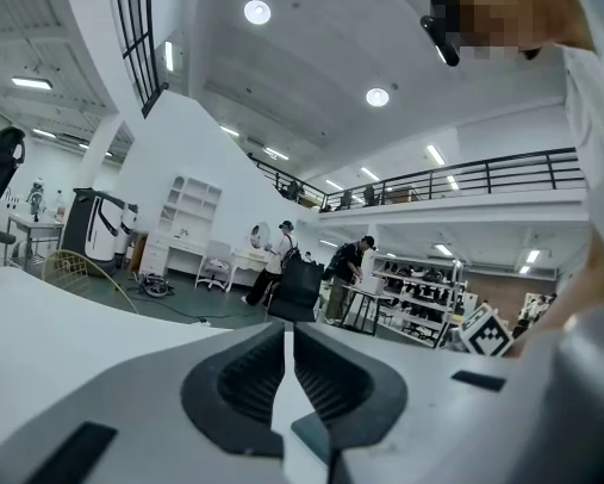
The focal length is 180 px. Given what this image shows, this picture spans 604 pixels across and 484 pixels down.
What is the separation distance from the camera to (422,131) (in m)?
3.921

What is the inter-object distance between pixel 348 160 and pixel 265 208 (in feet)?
13.367

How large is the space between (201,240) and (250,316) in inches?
70.83

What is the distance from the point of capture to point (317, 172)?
25.139 ft

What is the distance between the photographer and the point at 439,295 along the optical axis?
3.410 m

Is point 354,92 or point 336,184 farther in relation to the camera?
point 336,184

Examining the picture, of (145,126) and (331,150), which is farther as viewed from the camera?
(331,150)

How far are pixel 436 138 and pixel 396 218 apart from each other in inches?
135.11

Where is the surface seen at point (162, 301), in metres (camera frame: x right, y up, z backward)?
(-1.745, -0.777, -1.844)

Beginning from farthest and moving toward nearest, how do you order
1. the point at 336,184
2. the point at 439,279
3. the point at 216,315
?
1. the point at 336,184
2. the point at 439,279
3. the point at 216,315

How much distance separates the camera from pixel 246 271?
3841 millimetres

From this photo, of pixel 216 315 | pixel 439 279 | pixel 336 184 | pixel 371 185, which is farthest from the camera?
pixel 336 184

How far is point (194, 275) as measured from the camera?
329.2cm

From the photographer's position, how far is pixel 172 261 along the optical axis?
3.040m

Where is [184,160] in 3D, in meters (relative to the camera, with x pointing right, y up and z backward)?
(-2.313, 1.609, -2.896)

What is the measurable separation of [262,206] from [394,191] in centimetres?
346.6

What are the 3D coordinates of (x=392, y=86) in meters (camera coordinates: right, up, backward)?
(2.553, 4.146, -3.640)

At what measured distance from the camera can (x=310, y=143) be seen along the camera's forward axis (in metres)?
7.176

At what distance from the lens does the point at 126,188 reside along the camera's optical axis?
2360 millimetres

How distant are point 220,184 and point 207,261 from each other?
1590 millimetres

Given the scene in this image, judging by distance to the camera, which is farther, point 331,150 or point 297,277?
point 331,150

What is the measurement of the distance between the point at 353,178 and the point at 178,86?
8.495 m

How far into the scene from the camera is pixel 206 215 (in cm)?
317.8
